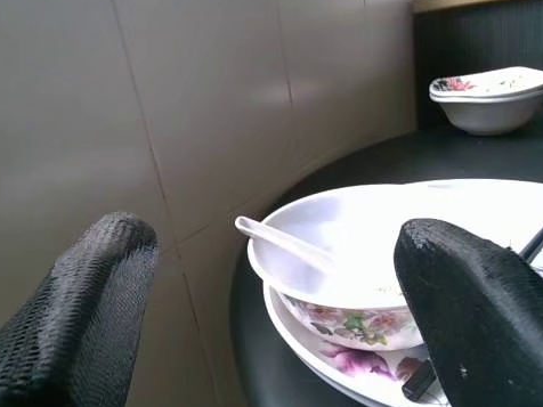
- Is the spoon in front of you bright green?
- No, the spoon is white.
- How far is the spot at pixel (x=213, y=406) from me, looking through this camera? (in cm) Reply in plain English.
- Looks like 48.1 centimetres.
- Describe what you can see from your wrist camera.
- Two dark gripper fingers frame a black, round-edged surface next to a pale tiled wall. White dishes with floral patterns are stacked on it, with a white spoon resting in the top bowl. Another white floral dish sits farther back on the right.
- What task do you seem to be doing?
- Handling or tidying dishes, it seems.
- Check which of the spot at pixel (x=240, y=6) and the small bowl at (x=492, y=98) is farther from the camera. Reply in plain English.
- The small bowl at (x=492, y=98) is the farther one.
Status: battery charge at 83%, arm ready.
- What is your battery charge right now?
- 83%
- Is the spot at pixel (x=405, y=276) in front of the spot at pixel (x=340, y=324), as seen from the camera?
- Yes
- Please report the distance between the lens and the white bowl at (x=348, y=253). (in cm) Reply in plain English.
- It's roughly 31.5 centimetres from the lens.
